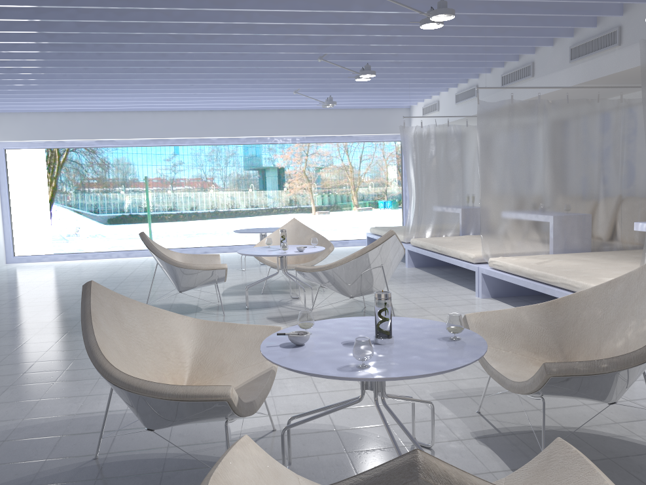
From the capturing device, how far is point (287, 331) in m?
2.33

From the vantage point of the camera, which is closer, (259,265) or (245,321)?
(245,321)

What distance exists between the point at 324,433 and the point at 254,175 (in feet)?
31.4

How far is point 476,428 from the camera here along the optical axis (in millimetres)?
2625

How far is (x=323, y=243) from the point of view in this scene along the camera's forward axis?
650 centimetres

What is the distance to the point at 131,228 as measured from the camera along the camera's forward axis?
1151 centimetres

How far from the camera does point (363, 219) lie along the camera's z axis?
1230 centimetres

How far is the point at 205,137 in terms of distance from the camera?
32.7 ft

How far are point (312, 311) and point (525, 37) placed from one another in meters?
3.28

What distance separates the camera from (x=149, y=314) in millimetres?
2569

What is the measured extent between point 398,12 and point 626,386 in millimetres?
3422

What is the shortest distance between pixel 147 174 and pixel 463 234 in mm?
6588

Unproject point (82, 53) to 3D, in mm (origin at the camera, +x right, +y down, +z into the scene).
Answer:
(-2423, -1900, 5835)

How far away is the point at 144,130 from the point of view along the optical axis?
31.8 ft

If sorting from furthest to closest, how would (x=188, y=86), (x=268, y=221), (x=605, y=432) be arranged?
(x=268, y=221) → (x=188, y=86) → (x=605, y=432)

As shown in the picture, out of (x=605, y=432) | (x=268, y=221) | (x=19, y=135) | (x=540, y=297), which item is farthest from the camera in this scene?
(x=268, y=221)

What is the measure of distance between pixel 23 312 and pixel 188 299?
1.54m

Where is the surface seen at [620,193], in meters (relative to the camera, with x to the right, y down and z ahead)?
(2.94, -0.48, 5.75)

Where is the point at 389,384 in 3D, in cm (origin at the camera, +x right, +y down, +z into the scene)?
(37, 79, 324)

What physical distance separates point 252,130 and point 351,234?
340 centimetres

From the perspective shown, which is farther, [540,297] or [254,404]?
[540,297]

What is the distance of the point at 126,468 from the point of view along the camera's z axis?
7.69 ft

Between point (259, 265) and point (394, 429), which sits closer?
point (394, 429)
